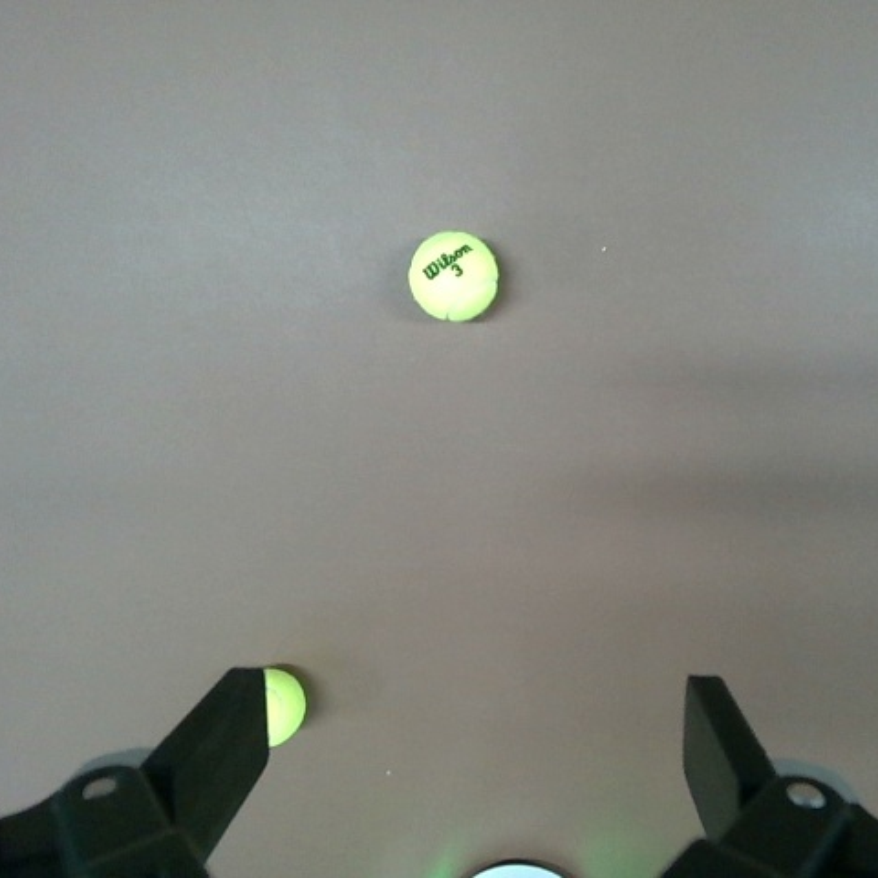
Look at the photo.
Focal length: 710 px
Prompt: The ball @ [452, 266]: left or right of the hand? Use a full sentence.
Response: Aligning the TCP with the ball @ [452, 266] requires a shift to the left.

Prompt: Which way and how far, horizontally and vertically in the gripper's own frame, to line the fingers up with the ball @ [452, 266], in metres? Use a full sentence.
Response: The in-plane displacement from the gripper axis to the ball @ [452, 266] amounts to 0.041 m to the left and 0.164 m up.

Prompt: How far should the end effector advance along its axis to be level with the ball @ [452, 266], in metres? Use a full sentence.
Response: In the pointing direction, the distance still to close between the jaws and the ball @ [452, 266] is 0.378 m.

